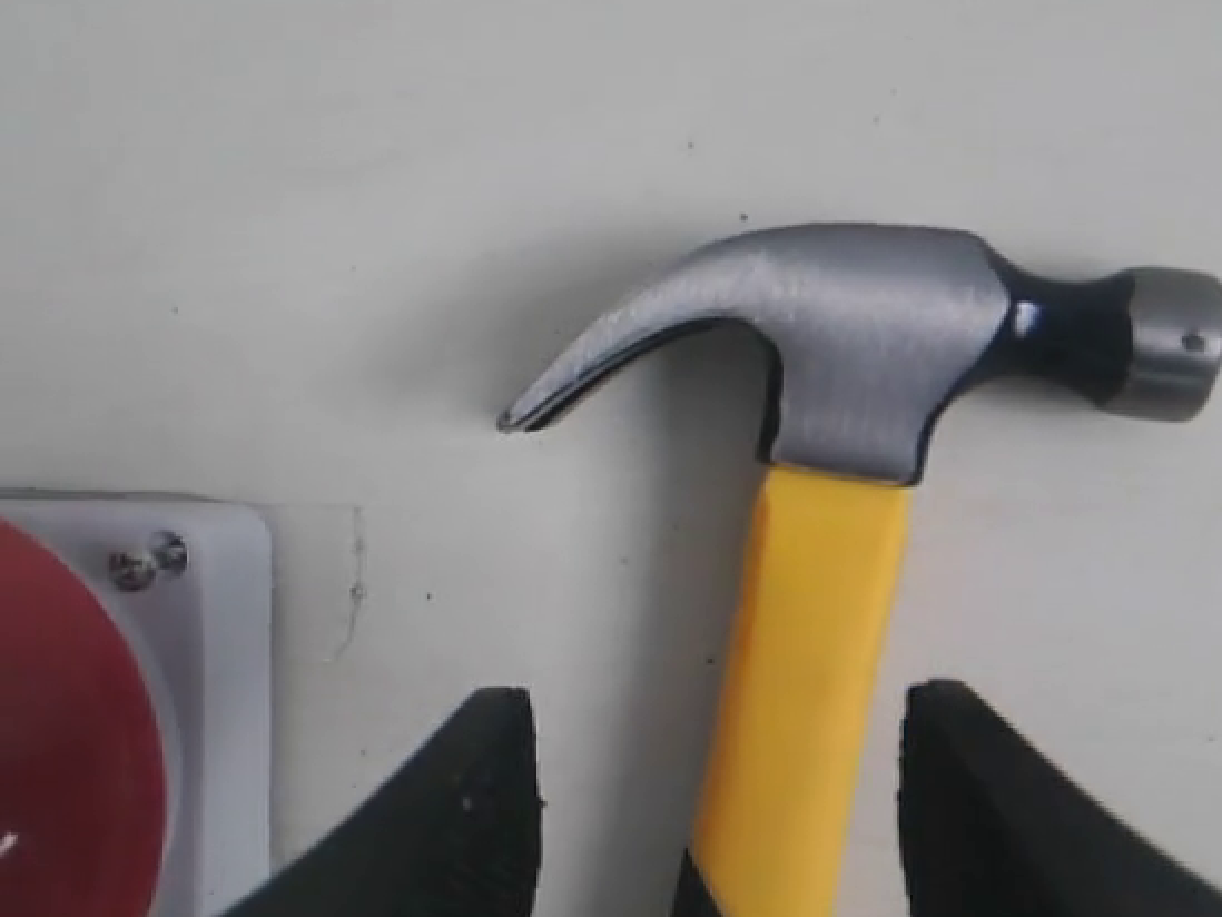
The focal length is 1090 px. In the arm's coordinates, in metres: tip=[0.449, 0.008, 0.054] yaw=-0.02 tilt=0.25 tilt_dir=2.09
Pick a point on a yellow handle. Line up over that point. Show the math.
Yellow handle: pixel (813, 639)
Where the gripper would land: (758, 621)
Gap right in the image ≈ 0.009 m
Gap up in the image ≈ -0.003 m
Image right, in the arm's axes = (cos(yaw), sin(yaw)) = (cos(-0.02), sin(-0.02)) = (1.000, -0.020)
Image up, in the arm's axes = (-sin(yaw), cos(yaw)) = (0.020, 1.000)
Move = gap right × image right + gap up × image up = 0.009 × (1.000, -0.020) + (-0.003) × (0.020, 1.000) = (0.009, -0.003) m
New position = tip + move = (0.449, 0.008) + (0.009, -0.003) = (0.458, 0.005) m
Distance to move = √(0.009² + (-0.003)²) = 0.009 m
Lined up already (within 0.02 m)? 0.009 < 0.02, so yes
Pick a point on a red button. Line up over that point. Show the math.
Red button: pixel (67, 728)
Where the gripper would land: (758, 621)
Gap right in the image ≈ -0.102 m
Gap up in the image ≈ -0.016 m
Image right, in the arm's axes = (cos(yaw), sin(yaw)) = (cos(-0.02), sin(-0.02)) = (1.000, -0.020)
Image up, in the arm's axes = (-sin(yaw), cos(yaw)) = (0.020, 1.000)
Move = gap right × image right + gap up × image up = -0.102 × (1.000, -0.020) + (-0.016) × (0.020, 1.000) = (-0.102, -0.014) m
New position = tip + move = (0.449, 0.008) + (-0.102, -0.014) = (0.347, -0.006) m
Distance to move = √((-0.102)² + (-0.014)²) = 0.103 m
Lined up already (within 0.02 m)? 0.103 ≥ 0.02, so no
